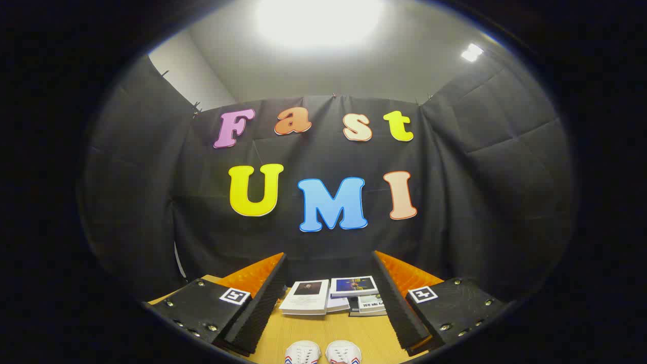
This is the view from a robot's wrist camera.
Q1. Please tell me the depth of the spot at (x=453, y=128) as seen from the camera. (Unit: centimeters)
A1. Relative to the camera, the spot at (x=453, y=128) sits at a depth of 68.9 cm.

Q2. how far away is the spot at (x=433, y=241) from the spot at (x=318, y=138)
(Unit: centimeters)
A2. A string stretched from the spot at (x=318, y=138) to the spot at (x=433, y=241) would measure 95.8 cm.

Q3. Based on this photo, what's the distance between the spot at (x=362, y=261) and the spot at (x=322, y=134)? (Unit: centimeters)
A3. The vector from the spot at (x=362, y=261) to the spot at (x=322, y=134) has a length of 85.7 cm.

